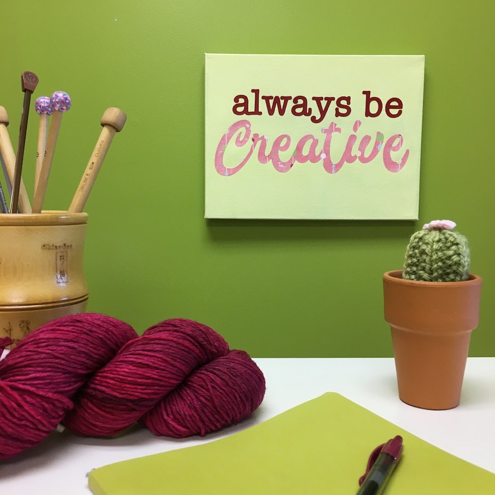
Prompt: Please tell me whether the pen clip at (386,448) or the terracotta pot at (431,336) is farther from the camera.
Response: terracotta pot

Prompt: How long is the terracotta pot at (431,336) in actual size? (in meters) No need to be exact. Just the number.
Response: 0.10

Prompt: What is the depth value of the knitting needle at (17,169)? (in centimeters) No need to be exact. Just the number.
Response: 53

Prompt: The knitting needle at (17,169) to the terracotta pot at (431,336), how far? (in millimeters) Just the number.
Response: 343

